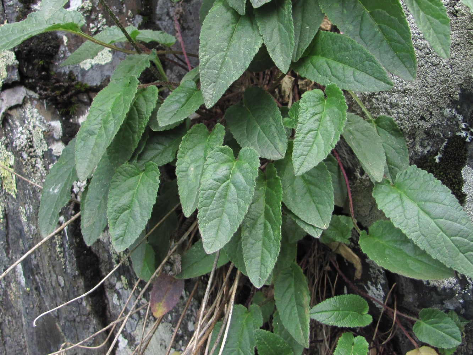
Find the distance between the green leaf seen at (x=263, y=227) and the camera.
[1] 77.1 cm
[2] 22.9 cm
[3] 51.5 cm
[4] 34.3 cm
2
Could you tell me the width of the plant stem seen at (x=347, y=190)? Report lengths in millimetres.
2 mm
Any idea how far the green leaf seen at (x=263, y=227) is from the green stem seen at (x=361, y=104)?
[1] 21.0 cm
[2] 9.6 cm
2
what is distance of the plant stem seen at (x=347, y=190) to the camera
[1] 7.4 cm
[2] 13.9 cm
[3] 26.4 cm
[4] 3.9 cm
3
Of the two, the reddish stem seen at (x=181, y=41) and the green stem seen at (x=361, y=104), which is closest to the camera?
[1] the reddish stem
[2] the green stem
2
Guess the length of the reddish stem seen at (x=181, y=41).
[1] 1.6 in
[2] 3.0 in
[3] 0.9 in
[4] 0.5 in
1
